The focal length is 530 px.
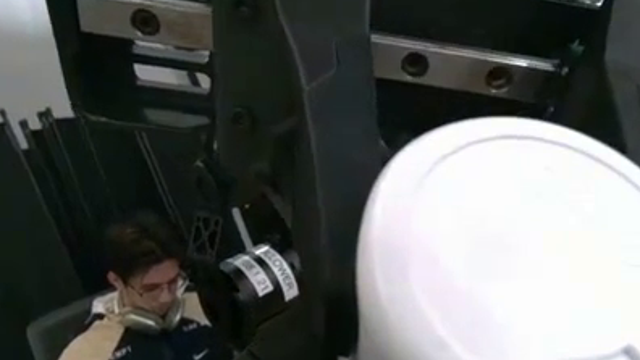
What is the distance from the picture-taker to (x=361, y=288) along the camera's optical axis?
0.206 ft

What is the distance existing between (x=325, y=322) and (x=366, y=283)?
0.019m

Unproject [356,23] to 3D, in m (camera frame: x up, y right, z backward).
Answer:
(0.030, 0.007, -0.104)

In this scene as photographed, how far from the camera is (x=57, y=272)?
2148 mm

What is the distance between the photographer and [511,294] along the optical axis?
0.057 meters

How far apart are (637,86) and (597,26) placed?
0.018m

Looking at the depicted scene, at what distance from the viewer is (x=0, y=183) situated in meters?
2.181

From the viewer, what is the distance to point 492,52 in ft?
0.387

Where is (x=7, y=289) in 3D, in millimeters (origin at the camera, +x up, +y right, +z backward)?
(-399, -1108, -2036)

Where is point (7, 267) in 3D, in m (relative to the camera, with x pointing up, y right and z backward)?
(-0.322, -1.122, -2.067)

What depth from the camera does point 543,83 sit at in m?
0.117

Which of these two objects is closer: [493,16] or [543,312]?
[543,312]

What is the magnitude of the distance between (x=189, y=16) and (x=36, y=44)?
2876 mm

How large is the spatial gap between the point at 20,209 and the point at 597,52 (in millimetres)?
2395

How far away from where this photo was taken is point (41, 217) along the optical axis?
2204 mm

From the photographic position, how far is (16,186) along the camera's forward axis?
7.255ft

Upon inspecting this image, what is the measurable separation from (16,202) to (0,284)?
12.84 inches

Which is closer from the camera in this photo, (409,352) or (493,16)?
(409,352)

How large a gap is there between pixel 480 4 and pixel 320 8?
0.120 feet

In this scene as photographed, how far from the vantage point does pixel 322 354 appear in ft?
0.253
